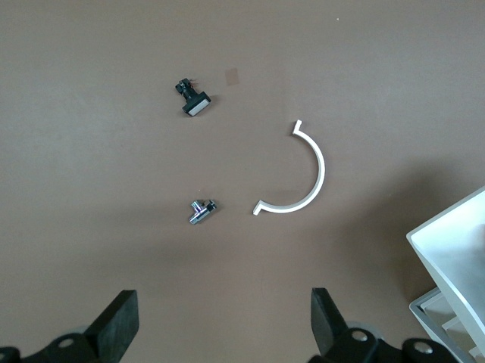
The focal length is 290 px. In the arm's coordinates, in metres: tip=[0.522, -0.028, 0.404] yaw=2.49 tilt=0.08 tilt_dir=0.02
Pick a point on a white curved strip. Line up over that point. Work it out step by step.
White curved strip: at (261, 204)
Where the gripper would land: (253, 187)
Gap right in the picture ≈ 0.016 m
Gap up in the picture ≈ -0.031 m
Picture right, in the arm's axes = (cos(yaw), sin(yaw)) = (cos(2.49), sin(2.49)) = (-0.795, 0.606)
Picture up, in the arm's axes = (-sin(yaw), cos(yaw)) = (-0.606, -0.795)
Move = gap right × picture right + gap up × picture up = 0.016 × (-0.795, 0.606) + (-0.031) × (-0.606, -0.795) = (0.006, 0.034) m
New position = tip + move = (0.522, -0.028) + (0.006, 0.034) = (0.528, 0.006) m
Distance to move = √(0.006² + 0.034²) = 0.035 m
Lined up before the move (within 0.02 m)? 0.035 ≥ 0.02, so no
